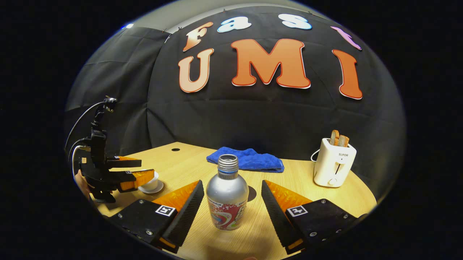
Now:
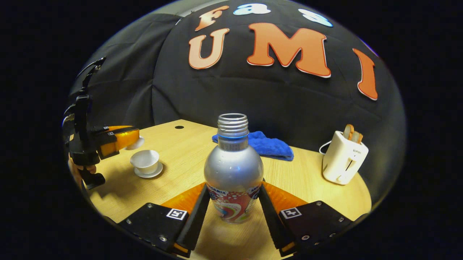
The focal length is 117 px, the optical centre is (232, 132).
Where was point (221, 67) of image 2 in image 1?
[209, 90]
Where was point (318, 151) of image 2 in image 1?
[310, 159]
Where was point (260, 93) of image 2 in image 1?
[247, 112]
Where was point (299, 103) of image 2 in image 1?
[283, 117]
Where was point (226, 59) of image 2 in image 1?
[213, 81]
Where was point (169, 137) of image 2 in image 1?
[167, 159]
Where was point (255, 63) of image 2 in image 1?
[239, 84]
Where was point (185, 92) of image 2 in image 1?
[178, 115]
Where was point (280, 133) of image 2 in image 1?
[271, 147]
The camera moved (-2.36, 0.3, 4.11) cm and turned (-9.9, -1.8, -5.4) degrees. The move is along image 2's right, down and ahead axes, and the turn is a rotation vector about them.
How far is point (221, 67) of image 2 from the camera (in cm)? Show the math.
Same point in image 1: (209, 90)
Lens distortion: too large to triangulate
Estimated depth ≈ 51.9 cm
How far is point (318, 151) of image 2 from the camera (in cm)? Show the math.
Same point in image 1: (310, 159)
Lens distortion: too large to triangulate
Estimated depth ≈ 46.7 cm
